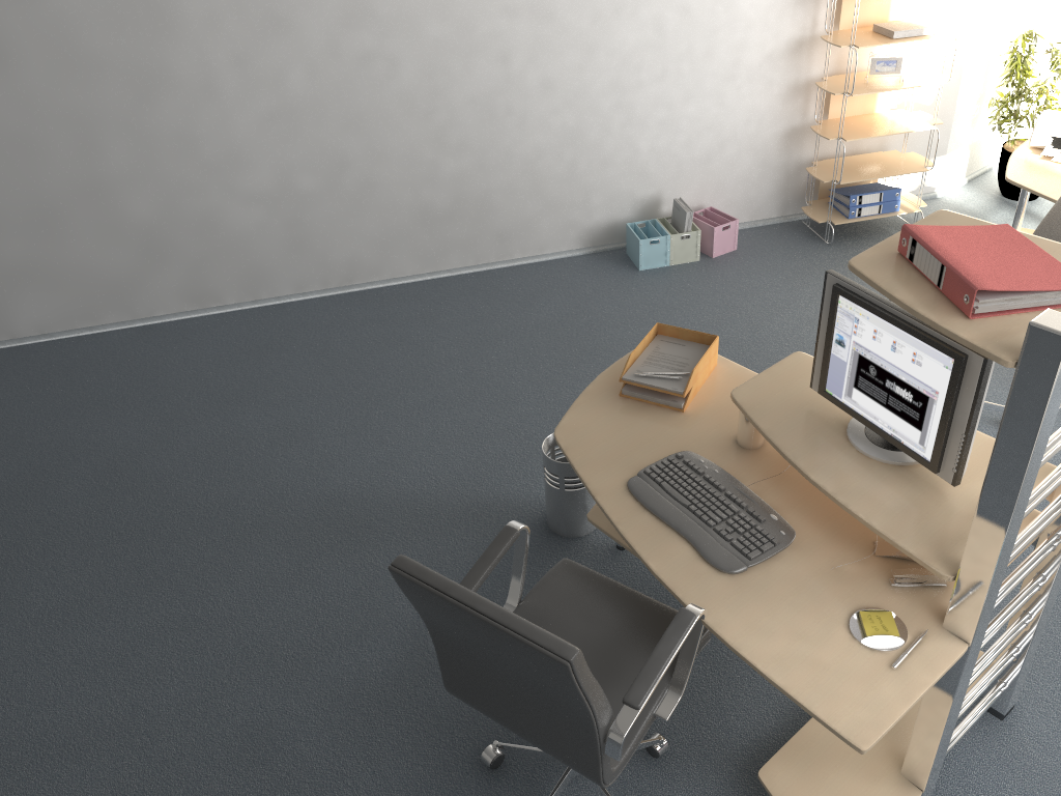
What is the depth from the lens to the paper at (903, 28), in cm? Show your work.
Edges: (872, 30), (926, 30)
Real span across the line of sight ≈ 28.8 cm
Span in the image = 926 - 872 = 54 px
Focal length ≈ 920 px
Depth = focal length * real span / span in the image = 920 * 28.8 / 54 = 490.7 cm
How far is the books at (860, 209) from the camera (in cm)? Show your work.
Edges: (833, 208), (899, 209)
Real span across the line of sight ≈ 39.3 cm
Span in the image = sqrt((899 - 833)^2 + (209 - 208)^2) = 66 px
Depth = focal length * real span / span in the image = 920 * 39.3 / 66 = 547.8 cm
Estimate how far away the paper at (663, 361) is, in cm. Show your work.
Edges: (622, 378), (708, 346)
Real span across the line of sight ≈ 30.4 cm
Span in the image = sqrt((708 - 622)^2 + (378 - 346)^2) = 92 px
Depth = focal length * real span / span in the image = 920 * 30.4 / 92 = 304.0 cm
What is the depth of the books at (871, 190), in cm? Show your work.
Edges: (834, 197), (900, 193)
Real span across the line of sight ≈ 39.2 cm
Span in the image = sqrt((900 - 834)^2 + (197 - 193)^2) = 66 px
Depth = focal length * real span / span in the image = 920 * 39.2 / 66 = 546.4 cm
